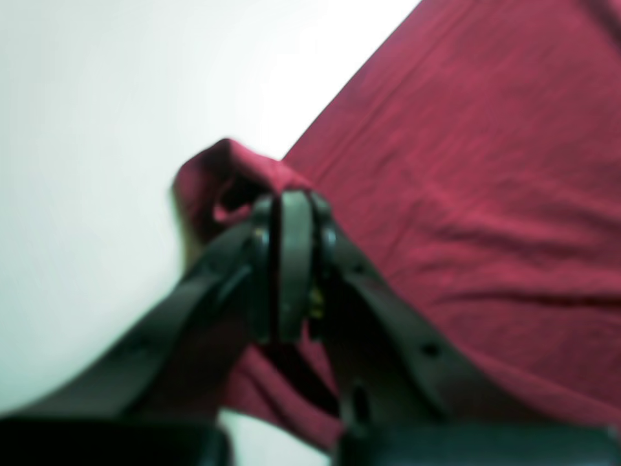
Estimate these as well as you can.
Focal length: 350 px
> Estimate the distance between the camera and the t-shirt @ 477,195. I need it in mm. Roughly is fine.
It's 183 millimeters away.
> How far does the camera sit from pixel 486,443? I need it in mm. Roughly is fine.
That's 39 millimeters.
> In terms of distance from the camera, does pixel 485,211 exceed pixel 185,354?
yes
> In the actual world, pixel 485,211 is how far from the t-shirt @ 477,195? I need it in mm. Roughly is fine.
Best guess: 9 millimeters.
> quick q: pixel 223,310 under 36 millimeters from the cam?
no
